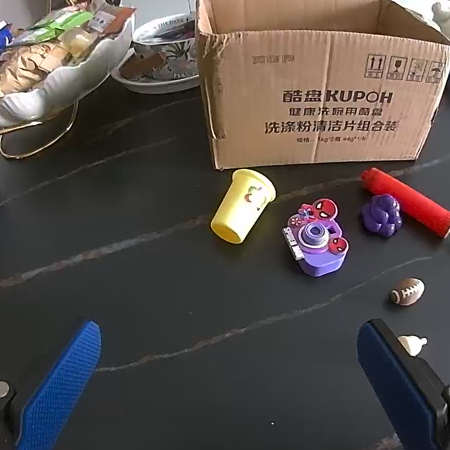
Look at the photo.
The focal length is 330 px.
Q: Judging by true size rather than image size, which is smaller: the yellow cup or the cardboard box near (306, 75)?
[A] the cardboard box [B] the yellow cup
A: B
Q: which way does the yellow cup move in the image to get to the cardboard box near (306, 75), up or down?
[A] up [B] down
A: A
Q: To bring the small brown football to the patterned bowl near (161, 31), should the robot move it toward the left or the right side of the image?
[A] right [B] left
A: B
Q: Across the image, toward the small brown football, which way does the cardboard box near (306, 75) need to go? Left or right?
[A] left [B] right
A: B
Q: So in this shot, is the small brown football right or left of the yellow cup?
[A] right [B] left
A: A
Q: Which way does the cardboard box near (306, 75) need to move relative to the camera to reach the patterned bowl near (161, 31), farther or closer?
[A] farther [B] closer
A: A
